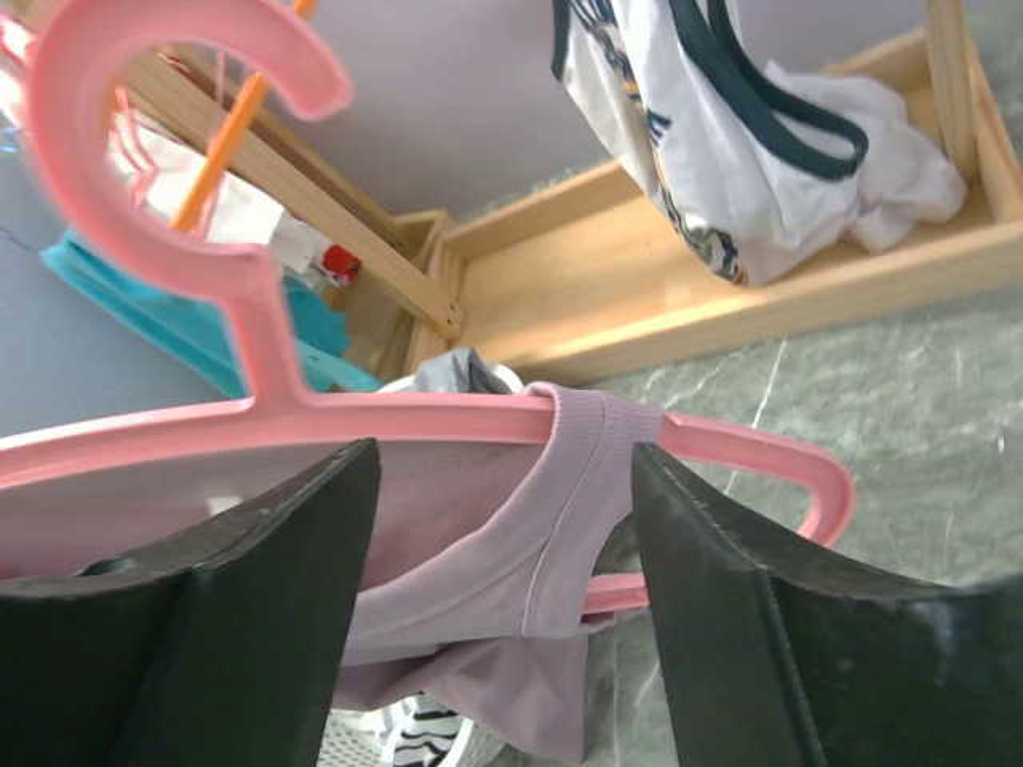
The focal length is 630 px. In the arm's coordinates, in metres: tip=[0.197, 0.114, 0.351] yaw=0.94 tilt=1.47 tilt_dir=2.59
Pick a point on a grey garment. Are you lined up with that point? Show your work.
Grey garment: at (456, 371)
Going straight down, the gripper lands at: (847, 659)
Error right in the image ≈ -0.232 m
Error up in the image ≈ 0.237 m
Image right, in the arm's axes = (cos(yaw), sin(yaw)) = (cos(0.94), sin(0.94)) = (0.590, 0.808)
Image up, in the arm's axes = (-sin(yaw), cos(yaw)) = (-0.808, 0.590)
Move = error right × image right + error up × image up = -0.232 × (0.590, 0.808) + 0.237 × (-0.808, 0.590) = (-0.328, -0.048) m
Target = tip + move = (0.197, 0.114) + (-0.328, -0.048) = (-0.131, 0.066) m
Distance to move = √((-0.328)² + (-0.048)²) = 0.331 m
Lined up (within 0.02 m)? 0.331 ≥ 0.02, so no
